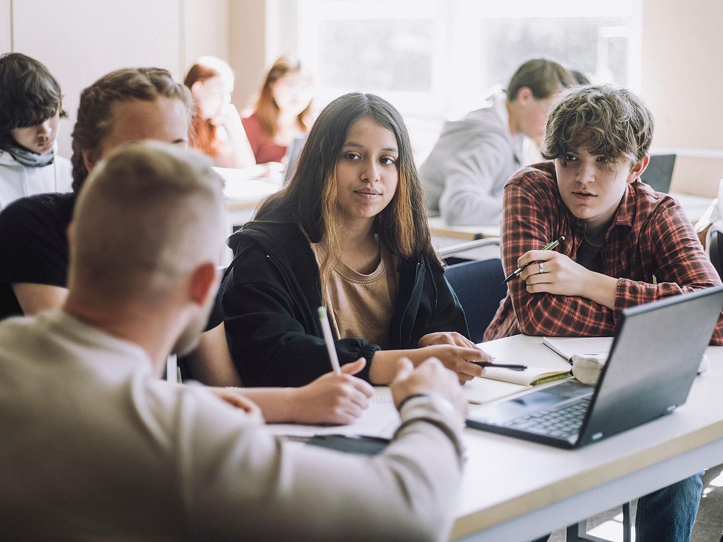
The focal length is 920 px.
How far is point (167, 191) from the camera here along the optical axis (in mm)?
828

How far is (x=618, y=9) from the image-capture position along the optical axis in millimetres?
4824

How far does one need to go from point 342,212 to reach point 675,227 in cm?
78

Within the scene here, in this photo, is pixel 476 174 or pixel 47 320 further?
pixel 476 174

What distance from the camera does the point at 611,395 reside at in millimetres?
1215

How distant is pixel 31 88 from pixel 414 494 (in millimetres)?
2535

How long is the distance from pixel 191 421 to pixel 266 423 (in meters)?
0.55

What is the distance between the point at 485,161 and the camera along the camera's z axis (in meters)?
3.84

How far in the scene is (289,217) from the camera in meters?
1.88

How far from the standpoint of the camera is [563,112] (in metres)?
2.05

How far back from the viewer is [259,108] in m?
5.43

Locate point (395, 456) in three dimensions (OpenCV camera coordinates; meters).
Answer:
(0.03, 0.18, 0.88)

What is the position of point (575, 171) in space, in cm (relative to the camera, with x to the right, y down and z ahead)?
(48, -22, 206)

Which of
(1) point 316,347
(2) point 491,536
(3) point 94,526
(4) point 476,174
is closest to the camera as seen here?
(3) point 94,526

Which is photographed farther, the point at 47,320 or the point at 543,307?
the point at 543,307

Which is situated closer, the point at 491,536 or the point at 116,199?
the point at 116,199

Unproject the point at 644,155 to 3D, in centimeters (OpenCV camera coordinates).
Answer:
(65, -27, 210)

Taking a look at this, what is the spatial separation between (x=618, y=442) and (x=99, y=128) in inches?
38.6

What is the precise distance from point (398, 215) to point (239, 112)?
470cm

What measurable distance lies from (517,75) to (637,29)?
3.81ft

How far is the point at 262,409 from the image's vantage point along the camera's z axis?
4.34 ft

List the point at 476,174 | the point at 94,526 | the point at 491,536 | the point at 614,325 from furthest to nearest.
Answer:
the point at 476,174 > the point at 614,325 > the point at 491,536 > the point at 94,526

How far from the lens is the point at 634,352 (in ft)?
3.93
